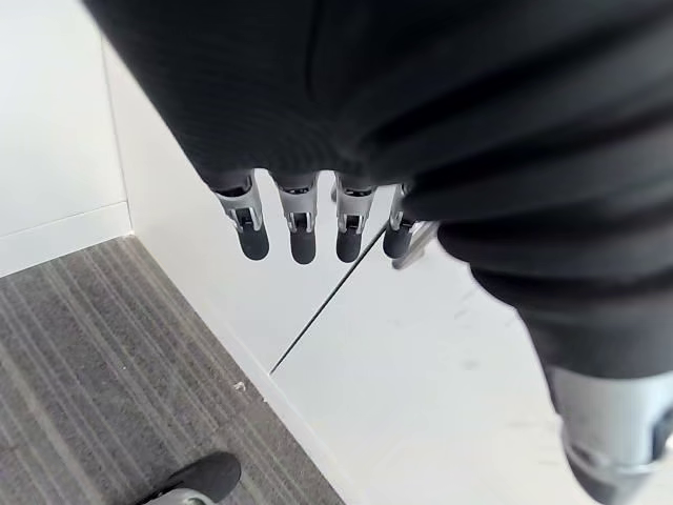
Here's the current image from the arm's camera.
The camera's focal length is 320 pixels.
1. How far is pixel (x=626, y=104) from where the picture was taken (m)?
0.046m, roughly.
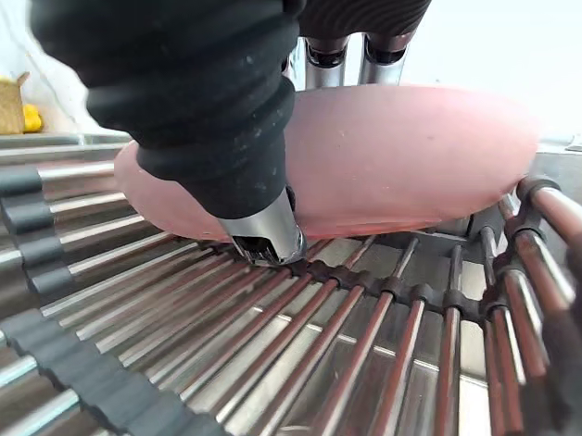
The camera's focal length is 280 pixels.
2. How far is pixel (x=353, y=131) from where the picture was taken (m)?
0.077m, roughly.
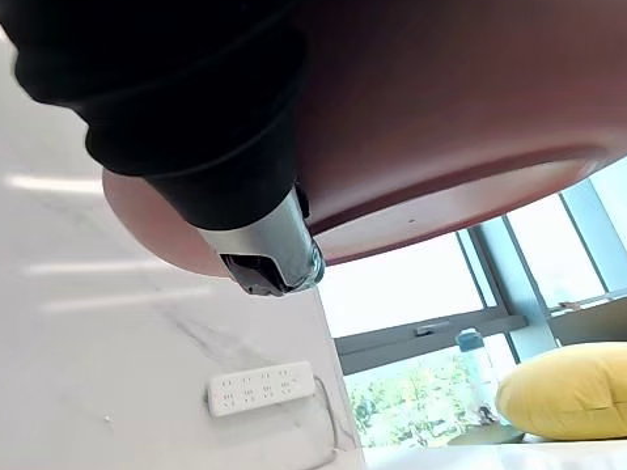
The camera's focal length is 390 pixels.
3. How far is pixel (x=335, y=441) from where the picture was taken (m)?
0.787m, roughly.
